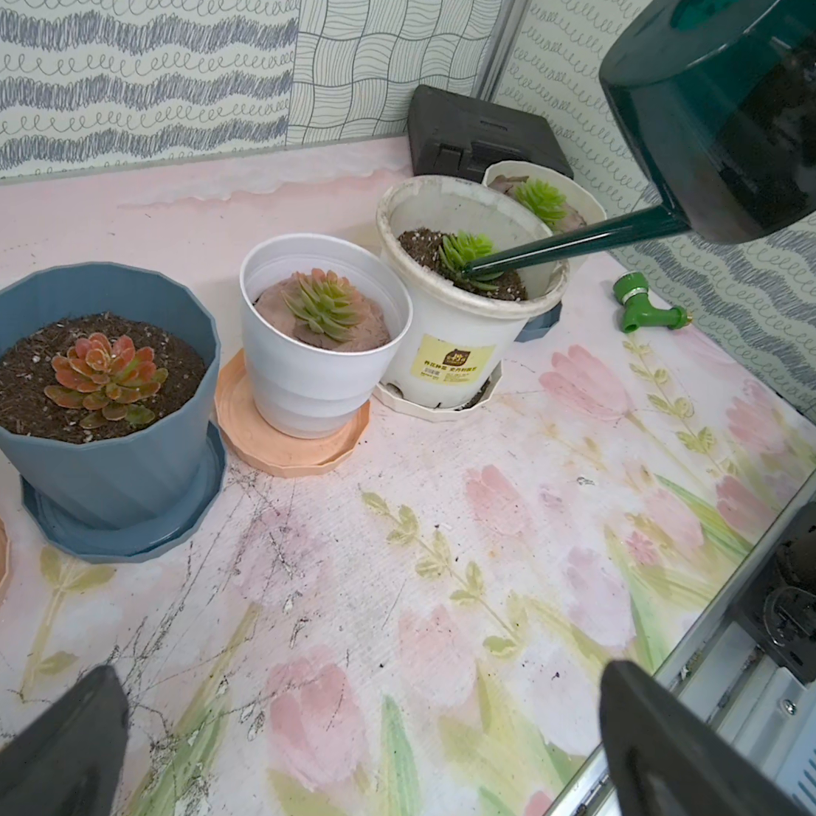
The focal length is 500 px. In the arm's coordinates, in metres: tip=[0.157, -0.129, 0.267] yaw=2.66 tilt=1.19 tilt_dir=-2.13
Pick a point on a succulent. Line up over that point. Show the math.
Succulent: pixel (109, 376)
Where the gripper would land: (278, 806)
Gap right in the picture ≈ -0.129 m
Gap up in the picture ≈ 0.183 m
Picture right, in the arm's axes = (cos(yaw), sin(yaw)) = (cos(2.66), sin(2.66)) = (-0.886, 0.463)
Picture up, in the arm's axes = (-sin(yaw), cos(yaw)) = (-0.463, -0.886)
Move = gap right × picture right + gap up × picture up = -0.129 × (-0.886, 0.463) + 0.183 × (-0.463, -0.886) = (0.030, -0.222) m
Target = tip + move = (0.157, -0.129) + (0.030, -0.222) = (0.187, -0.351) m
Distance to move = √(0.030² + (-0.222)²) = 0.224 m
Already lined up (within 0.02 m)? 0.224 ≥ 0.02, so no
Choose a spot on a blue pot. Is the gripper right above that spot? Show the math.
Blue pot: pixel (119, 481)
Where the gripper would land: (278, 806)
Gap right in the picture ≈ -0.110 m
Gap up in the picture ≈ 0.131 m
Picture right, in the arm's axes = (cos(yaw), sin(yaw)) = (cos(2.66), sin(2.66)) = (-0.886, 0.463)
Picture up, in the arm's axes = (-sin(yaw), cos(yaw)) = (-0.463, -0.886)
Move = gap right × picture right + gap up × picture up = -0.110 × (-0.886, 0.463) + 0.131 × (-0.463, -0.886) = (0.037, -0.167) m
Target = tip + move = (0.157, -0.129) + (0.037, -0.167) = (0.194, -0.296) m
Distance to move = √(0.037² + (-0.167)²) = 0.171 m
Lined up (within 0.02 m)? 0.171 ≥ 0.02, so no
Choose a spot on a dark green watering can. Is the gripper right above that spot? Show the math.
Dark green watering can: pixel (768, 81)
Where the gripper would land: (278, 806)
Gap right in the picture ≈ 0.207 m
Gap up in the picture ≈ 0.269 m
Picture right, in the arm's axes = (cos(yaw), sin(yaw)) = (cos(2.66), sin(2.66)) = (-0.886, 0.463)
Picture up, in the arm's axes = (-sin(yaw), cos(yaw)) = (-0.463, -0.886)
Move = gap right × picture right + gap up × picture up = 0.207 × (-0.886, 0.463) + 0.269 × (-0.463, -0.886) = (-0.308, -0.142) m
Target = tip + move = (0.157, -0.129) + (-0.308, -0.142) = (-0.151, -0.271) m
Distance to move = √((-0.308)² + (-0.142)²) = 0.339 m
Lined up (within 0.02 m)? 0.339 ≥ 0.02, so no
